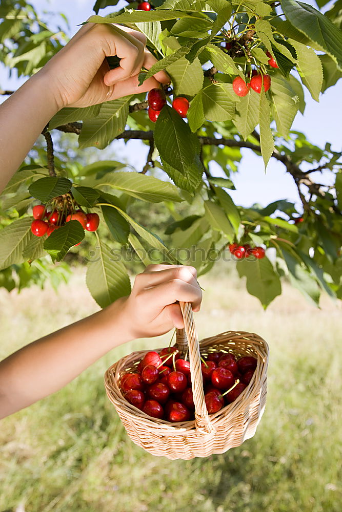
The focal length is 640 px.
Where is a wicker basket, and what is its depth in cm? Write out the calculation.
Location: (203, 423)
Edge pixels: (127, 432), (266, 365)
Apparent span = sqrt((266 - 127)^2 + (432 - 365)^2) = 154 px
True span ≈ 19.3 cm
Distance = focal length * true span / apparent span = 640 * 19.3 / 154 = 80.2 cm
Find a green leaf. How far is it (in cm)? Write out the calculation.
Location: (141, 187)
Edge pixels: (102, 178), (181, 198)
Apparent span = sqrt((181 - 102)^2 + (198 - 178)^2) = 81 px
True span ≈ 11.1 cm
Distance = focal length * true span / apparent span = 640 * 11.1 / 81 = 87.7 cm
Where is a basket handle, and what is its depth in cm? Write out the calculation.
Location: (194, 367)
Edge pixels: (183, 302), (204, 432)
Apparent span = sqrt((204 - 183)^2 + (432 - 302)^2) = 132 px
True span ≈ 15.5 cm
Distance = focal length * true span / apparent span = 640 * 15.5 / 132 = 75.2 cm
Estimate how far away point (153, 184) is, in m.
0.859
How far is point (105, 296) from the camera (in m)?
0.894
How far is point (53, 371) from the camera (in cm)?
85.8
